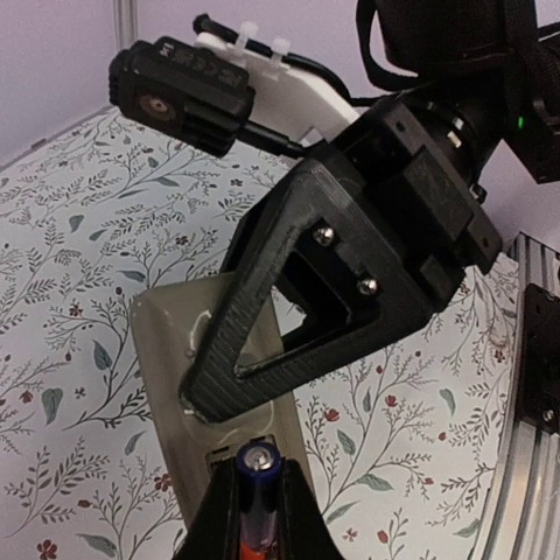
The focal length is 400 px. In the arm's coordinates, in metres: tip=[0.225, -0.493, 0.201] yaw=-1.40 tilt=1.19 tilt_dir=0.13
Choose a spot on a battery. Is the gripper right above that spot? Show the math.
Battery: at (258, 460)
Going straight down, the gripper lands at: (258, 480)
Offset right in the picture ≈ -0.002 m
Offset up in the picture ≈ 0.001 m
Picture right, in the arm's axes = (cos(yaw), sin(yaw)) = (cos(-1.40), sin(-1.40)) = (0.170, -0.985)
Picture up, in the arm's axes = (-sin(yaw), cos(yaw)) = (0.985, 0.170)
Move = offset right × picture right + offset up × picture up = -0.002 × (0.170, -0.985) + 0.001 × (0.985, 0.170) = (0.001, 0.002) m
New position = tip + move = (0.225, -0.493) + (0.001, 0.002) = (0.226, -0.491) m
Distance to move = √(0.001² + 0.002²) = 0.002 m
Lined up (within 0.02 m)? 0.002 < 0.02, so yes
